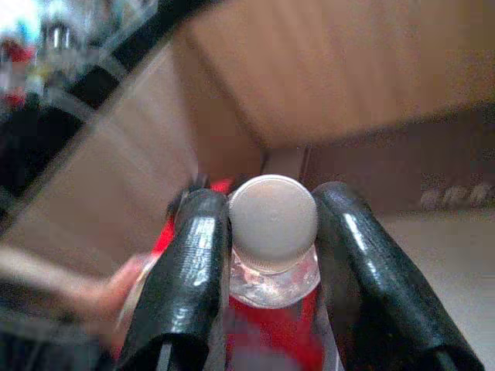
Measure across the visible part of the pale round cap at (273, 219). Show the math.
Actual size ≈ 2.8 cm
Opposite edges: (273, 175), (273, 271)
Size in pixels = 271 - 175 = 96 px
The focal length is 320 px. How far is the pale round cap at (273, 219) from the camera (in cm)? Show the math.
Depth = focal length * actual size / size in pixels = 320 * 2.8 / 96 = 9.3 cm
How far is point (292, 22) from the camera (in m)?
1.028
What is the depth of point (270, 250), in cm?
8.8
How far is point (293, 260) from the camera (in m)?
0.089
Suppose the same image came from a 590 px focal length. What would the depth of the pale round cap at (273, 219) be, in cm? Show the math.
Depth = focal length * actual size / size in pixels = 590 * 2.8 / 96 = 17.2 cm
